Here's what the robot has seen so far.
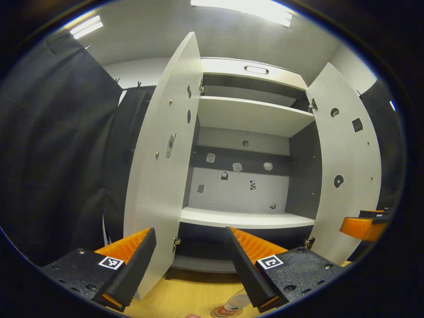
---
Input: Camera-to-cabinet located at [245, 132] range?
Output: 27.2 in
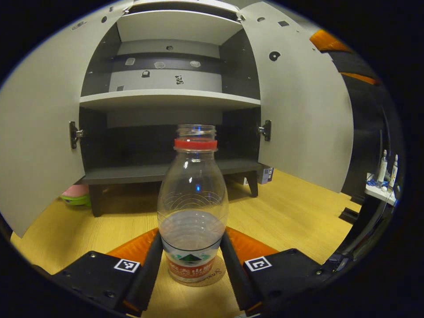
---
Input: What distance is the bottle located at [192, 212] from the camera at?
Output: 3.7 in
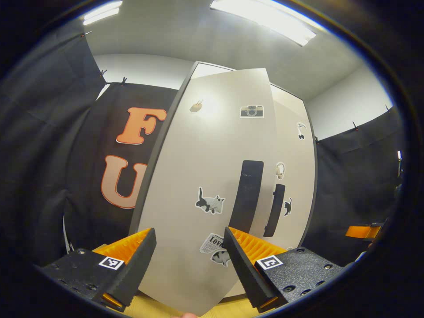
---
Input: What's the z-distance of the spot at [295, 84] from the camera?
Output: 61.6 in
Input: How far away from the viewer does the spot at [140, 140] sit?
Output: 29.1 in
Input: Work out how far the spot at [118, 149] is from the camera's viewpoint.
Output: 26.9 in
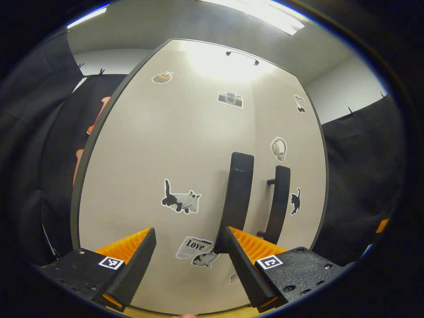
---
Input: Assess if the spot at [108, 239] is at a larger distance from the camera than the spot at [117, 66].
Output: no
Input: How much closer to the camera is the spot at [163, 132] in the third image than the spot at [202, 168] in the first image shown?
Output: 13.4 in
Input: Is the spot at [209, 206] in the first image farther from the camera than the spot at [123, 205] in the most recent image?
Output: yes
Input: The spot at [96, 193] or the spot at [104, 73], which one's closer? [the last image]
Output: the spot at [96, 193]
